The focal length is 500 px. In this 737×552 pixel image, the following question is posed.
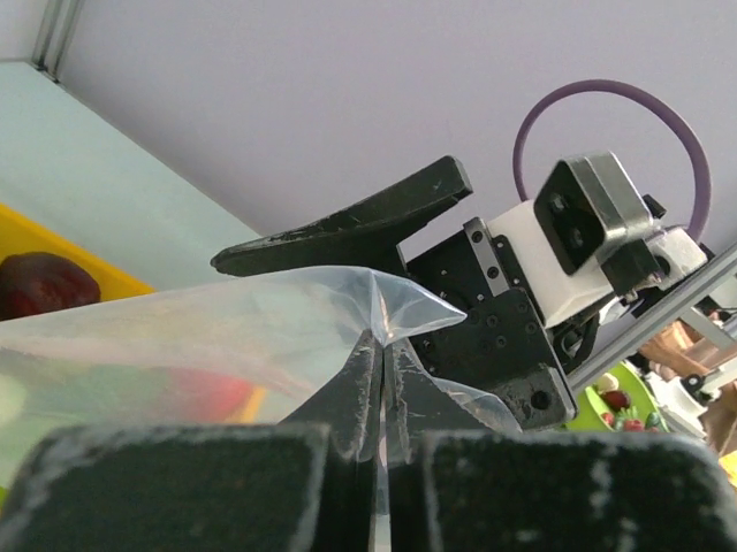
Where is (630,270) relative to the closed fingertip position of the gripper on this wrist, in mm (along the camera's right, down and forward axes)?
(100, -21, 44)

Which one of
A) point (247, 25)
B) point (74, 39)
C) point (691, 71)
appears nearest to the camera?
point (691, 71)

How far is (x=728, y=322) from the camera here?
102.6cm

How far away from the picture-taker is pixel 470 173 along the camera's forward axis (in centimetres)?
75.8

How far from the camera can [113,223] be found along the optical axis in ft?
2.063

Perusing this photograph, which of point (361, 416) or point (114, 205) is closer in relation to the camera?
point (361, 416)

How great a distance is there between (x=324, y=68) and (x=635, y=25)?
43.2 centimetres

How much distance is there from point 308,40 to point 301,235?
59.8 centimetres

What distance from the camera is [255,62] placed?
0.756 meters

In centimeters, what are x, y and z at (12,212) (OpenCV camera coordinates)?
(-32.9, -5.9, 47.0)

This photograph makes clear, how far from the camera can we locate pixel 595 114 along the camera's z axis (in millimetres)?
696

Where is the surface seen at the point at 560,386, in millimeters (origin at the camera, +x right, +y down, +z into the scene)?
(78, 45, 197)

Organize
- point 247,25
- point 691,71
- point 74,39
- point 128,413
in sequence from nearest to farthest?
point 128,413 → point 691,71 → point 247,25 → point 74,39

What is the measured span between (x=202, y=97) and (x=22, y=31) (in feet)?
0.866

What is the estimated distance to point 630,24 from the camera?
0.639 meters

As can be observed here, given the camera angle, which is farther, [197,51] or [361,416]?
[197,51]

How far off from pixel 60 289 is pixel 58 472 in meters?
0.474

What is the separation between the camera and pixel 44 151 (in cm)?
65.0

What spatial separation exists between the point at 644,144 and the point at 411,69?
35.5cm

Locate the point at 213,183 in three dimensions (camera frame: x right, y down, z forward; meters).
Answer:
(-0.262, -0.158, 0.853)

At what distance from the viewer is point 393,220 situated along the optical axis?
0.768 ft

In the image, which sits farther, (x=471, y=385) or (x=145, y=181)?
(x=145, y=181)

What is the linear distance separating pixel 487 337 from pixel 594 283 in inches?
2.06

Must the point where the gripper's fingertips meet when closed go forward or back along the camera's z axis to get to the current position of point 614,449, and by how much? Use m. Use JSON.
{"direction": "back", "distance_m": 0.116}

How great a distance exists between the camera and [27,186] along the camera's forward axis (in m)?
0.590

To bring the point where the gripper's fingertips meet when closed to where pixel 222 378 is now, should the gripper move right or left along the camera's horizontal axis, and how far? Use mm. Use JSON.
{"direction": "left", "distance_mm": 60}

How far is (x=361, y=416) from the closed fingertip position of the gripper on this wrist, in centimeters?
6.6
